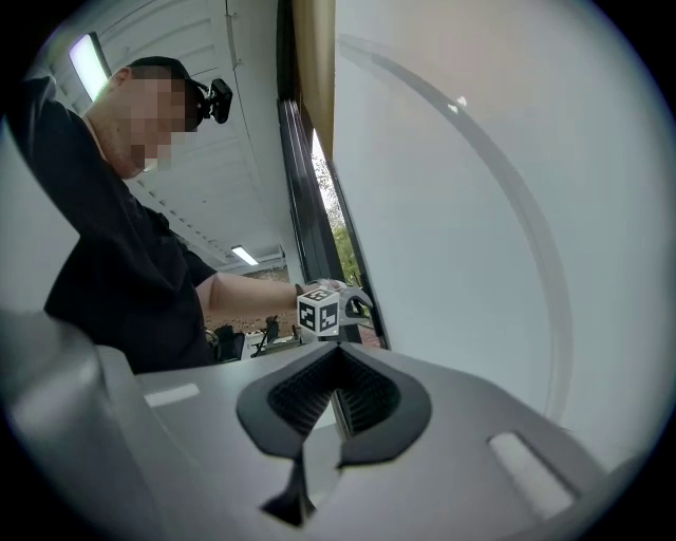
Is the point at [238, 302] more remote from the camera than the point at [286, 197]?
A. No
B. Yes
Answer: A
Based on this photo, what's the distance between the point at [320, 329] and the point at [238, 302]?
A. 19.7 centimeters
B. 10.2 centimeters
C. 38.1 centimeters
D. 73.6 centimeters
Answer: A
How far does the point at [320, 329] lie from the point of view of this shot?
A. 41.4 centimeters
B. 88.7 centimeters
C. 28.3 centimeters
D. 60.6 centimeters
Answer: C
